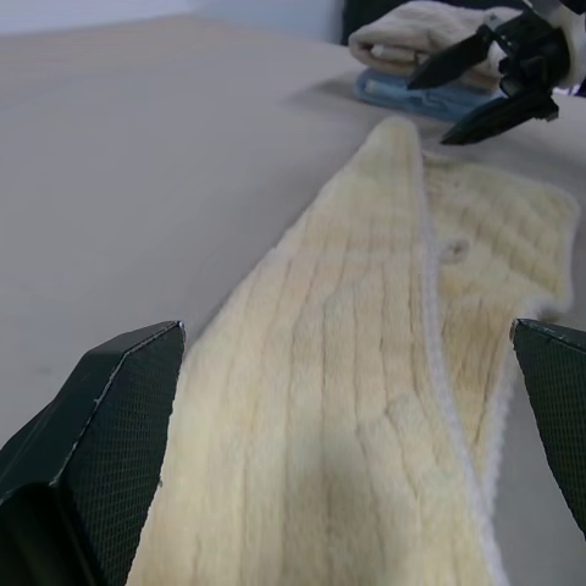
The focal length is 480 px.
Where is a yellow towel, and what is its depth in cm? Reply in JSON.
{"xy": [342, 397], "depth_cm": 17.7}
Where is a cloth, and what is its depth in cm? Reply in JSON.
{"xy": [418, 29], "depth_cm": 47.3}
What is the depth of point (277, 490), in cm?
14.5
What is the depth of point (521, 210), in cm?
33.5
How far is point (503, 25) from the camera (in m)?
0.372
